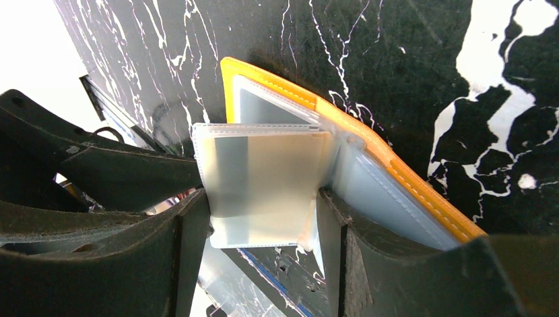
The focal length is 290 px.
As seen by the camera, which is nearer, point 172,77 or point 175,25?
point 175,25

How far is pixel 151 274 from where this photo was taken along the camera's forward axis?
7.6cm

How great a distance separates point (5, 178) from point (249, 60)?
0.459 feet

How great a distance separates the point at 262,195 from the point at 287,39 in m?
0.069

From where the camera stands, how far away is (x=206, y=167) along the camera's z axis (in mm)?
122

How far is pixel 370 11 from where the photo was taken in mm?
91

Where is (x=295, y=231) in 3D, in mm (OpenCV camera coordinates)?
(8, 38, 153)

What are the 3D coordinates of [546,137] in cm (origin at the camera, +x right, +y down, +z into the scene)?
(6.7, -0.5, 7.3)

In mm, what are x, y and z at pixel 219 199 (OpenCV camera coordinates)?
(-28, 19, 134)

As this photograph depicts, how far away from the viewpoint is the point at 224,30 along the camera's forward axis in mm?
152

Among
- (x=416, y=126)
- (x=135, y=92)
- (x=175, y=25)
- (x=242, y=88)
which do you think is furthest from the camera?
(x=135, y=92)

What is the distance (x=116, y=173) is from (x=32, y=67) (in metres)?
0.467

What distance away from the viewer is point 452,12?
0.075m

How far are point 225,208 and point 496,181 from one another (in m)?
0.105

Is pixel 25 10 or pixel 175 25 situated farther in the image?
pixel 25 10

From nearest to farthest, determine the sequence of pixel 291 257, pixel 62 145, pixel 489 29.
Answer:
pixel 489 29 → pixel 62 145 → pixel 291 257

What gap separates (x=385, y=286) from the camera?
0.059m

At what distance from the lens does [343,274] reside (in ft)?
0.305

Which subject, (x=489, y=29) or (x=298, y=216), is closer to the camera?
(x=489, y=29)

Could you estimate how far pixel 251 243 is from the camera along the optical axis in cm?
15.8

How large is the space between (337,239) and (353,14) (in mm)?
75

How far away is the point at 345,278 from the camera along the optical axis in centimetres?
9.0

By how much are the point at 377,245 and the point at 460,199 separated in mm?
45
